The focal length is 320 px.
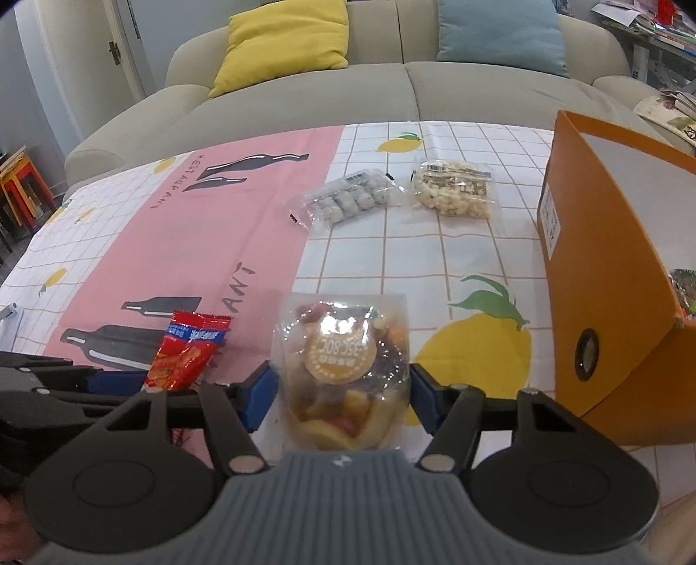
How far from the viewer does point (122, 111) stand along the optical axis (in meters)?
1.99

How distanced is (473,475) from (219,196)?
40.9cm

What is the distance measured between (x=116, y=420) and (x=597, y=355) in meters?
0.18

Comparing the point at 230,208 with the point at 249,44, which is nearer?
the point at 230,208

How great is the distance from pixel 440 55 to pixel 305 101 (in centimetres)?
57.1

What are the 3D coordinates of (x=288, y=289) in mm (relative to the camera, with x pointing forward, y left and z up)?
(256, 44, 3)

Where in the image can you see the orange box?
[609,283]

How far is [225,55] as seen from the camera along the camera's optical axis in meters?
0.88

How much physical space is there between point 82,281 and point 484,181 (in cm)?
48.6

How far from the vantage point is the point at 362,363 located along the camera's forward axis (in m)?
0.13

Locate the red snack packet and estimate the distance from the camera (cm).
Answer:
(187, 352), 20.4 cm

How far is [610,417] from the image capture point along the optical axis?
102 millimetres

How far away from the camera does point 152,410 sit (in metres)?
0.07

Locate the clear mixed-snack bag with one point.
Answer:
[344,370]

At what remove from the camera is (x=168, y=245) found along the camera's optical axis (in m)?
0.33

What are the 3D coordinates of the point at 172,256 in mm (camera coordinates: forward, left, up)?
(313, 184, 40)

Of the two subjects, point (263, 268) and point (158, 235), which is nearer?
point (263, 268)

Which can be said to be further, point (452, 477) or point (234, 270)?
point (234, 270)

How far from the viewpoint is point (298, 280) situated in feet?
0.86

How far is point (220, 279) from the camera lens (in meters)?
0.28
